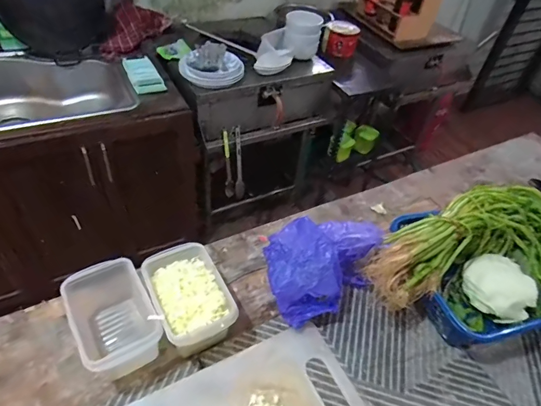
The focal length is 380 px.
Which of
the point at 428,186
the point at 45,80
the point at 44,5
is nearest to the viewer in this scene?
the point at 428,186

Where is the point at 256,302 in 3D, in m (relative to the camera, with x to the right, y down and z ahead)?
(-0.025, 0.177, 0.671)

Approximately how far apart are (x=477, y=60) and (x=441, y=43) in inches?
17.97

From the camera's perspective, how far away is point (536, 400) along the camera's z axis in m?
0.60

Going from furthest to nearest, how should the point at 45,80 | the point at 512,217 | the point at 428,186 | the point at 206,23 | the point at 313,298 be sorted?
the point at 206,23
the point at 45,80
the point at 428,186
the point at 512,217
the point at 313,298

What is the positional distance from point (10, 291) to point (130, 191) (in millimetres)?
570

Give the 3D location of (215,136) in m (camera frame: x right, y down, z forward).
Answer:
(-0.198, -0.239, 1.364)

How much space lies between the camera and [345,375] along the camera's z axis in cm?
58.7

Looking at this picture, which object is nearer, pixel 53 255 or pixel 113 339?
pixel 113 339

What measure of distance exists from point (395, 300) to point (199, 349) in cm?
31.7

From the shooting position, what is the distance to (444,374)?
1.995 feet

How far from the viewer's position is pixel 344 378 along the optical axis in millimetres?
584

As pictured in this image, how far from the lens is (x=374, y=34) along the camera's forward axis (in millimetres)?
1720

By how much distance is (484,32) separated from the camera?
2.06 m

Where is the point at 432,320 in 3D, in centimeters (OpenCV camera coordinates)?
(28.4, 20.7, 66.3)

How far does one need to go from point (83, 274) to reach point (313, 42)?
1.21 meters

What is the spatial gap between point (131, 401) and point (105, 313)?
15.5 centimetres

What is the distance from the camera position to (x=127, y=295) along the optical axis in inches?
25.58

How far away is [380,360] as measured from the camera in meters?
0.61

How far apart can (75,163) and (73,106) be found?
1.354ft

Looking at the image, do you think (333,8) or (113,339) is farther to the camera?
(333,8)

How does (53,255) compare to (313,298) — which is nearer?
(313,298)

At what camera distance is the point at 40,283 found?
1392mm
